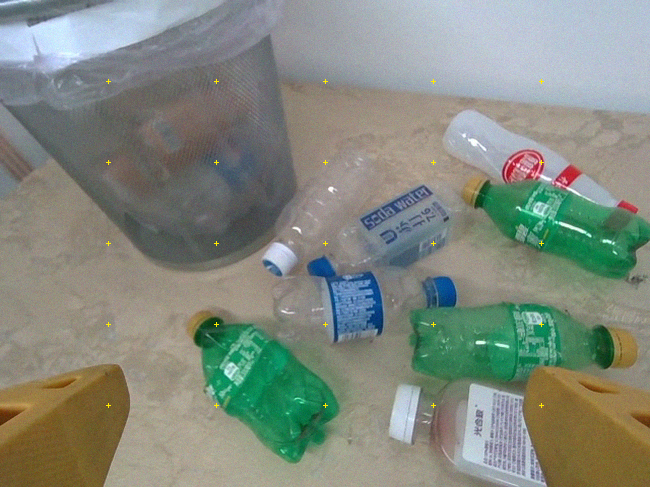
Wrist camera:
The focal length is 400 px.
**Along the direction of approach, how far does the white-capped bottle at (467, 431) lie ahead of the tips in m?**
0.113 m

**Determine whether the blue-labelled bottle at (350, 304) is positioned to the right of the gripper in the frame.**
yes

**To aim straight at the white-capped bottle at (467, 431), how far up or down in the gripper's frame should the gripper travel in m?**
down 0.161 m

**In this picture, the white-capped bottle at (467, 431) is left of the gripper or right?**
right

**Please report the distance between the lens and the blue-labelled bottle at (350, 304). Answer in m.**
0.320 m

